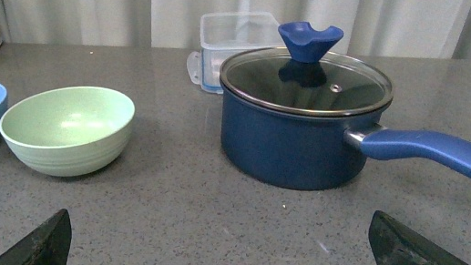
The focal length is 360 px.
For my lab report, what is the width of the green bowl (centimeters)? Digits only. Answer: 12
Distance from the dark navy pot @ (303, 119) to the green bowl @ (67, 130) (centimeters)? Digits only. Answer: 26
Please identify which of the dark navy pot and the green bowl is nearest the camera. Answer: dark navy pot
